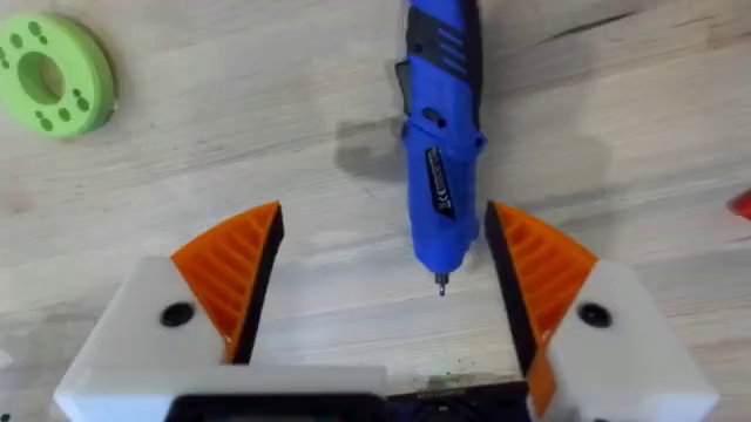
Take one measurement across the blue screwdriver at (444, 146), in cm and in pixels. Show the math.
Physical size ≈ 5.2 cm
Edges: (405, 148), (484, 145)
Apparent size = √((484 - 405)² + (148 - 145)²) = 79 px
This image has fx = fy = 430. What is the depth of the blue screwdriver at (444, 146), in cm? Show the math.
Distance from the camera = focal length · physical size / apparent size = 430 · 5.2 / 79 = 28.3 cm
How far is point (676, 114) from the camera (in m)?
0.290
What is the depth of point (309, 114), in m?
0.321
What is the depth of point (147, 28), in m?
0.314
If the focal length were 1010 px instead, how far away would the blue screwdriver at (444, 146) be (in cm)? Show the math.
Distance from the camera = focal length · physical size / apparent size = 1010 · 5.2 / 79 = 66.5 cm
